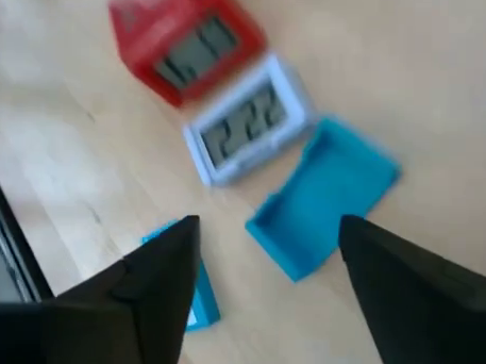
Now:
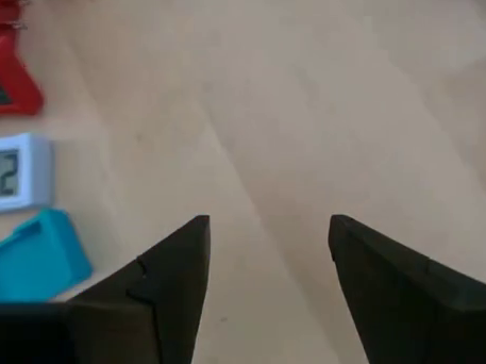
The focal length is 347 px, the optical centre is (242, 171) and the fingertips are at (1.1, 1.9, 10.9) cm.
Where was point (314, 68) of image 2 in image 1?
out of view
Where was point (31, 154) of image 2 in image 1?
[283, 73]
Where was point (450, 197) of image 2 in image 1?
out of view
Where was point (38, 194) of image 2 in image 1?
[306, 110]
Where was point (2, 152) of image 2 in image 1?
[256, 88]
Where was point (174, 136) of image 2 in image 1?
out of view
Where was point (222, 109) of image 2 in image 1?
out of view
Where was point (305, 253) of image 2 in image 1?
out of view
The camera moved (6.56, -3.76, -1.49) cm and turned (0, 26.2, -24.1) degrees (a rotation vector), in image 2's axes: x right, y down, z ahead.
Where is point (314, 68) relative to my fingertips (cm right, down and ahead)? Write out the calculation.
In image 1: out of view, so can't triangulate
Depth: about 16.7 cm
Right of the camera = (x - centre x) * depth / focal length = (314 - 242) * 16.7 / 347 = 3.5 cm
Down from the camera = (y - centre y) * depth / focal length = (68 - 171) * 16.7 / 347 = -5.0 cm
Offset = (right, down, depth) - fingertips = (3.5, -5.0, 16.7) - (1.1, 1.9, 10.9) = (2.4, -6.9, 5.8) cm
Between the fingers? no
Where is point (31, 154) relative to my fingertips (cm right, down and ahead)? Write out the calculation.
In image 1: (283, 73)
Lens distortion: small
Without the rotation = (283, 73) rotated by (0, -26.2, 24.1) degrees = (163, 63)
Disparity in x = 163 - 31 = 132 px
Pixels from centre = 163 - 242 = -79 px
Depth = (focal length * move right - pixels from centre * move ahead) / disparity = (347 * 6.56 - (-79) * (-1.49)) / 132 = (2276.32 - 117.71) / 132 = 2158.61 / 132 = 16.4 cm
Right of the camera = (x - centre x) * depth / focal length = (31 - 242) * 16.4 / 347 = -10.0 cm
Down from the camera = (y - centre y) * depth / focal length = (154 - 171) * 16.4 / 347 = -0.8 cm
Offset = (right, down, depth) - fingertips = (-10.0, -0.8, 16.4) - (1.1, 1.9, 10.9) = (-11.1, -2.7, 5.5) cm
Between the fingers? no
